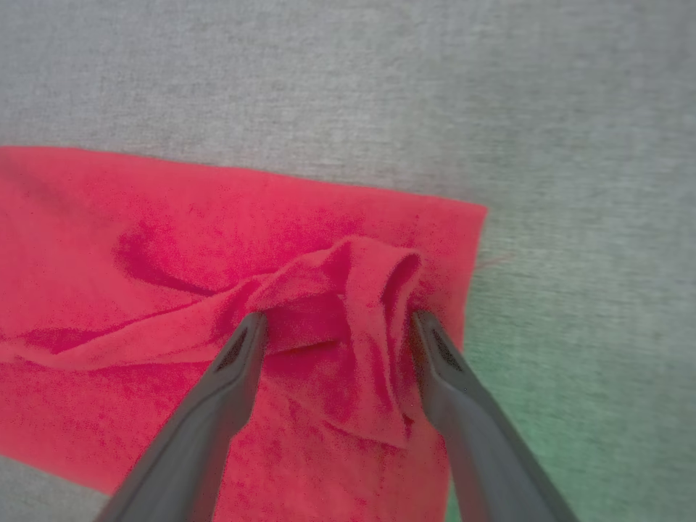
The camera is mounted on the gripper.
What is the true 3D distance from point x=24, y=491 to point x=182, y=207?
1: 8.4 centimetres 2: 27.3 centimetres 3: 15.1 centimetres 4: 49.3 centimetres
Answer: 3
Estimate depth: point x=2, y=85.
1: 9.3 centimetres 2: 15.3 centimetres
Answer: 2
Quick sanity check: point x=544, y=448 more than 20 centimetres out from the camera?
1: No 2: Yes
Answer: 1
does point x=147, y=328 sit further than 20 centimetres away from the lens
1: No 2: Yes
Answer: 1
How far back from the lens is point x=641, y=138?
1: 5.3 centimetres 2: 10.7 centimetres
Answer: 2
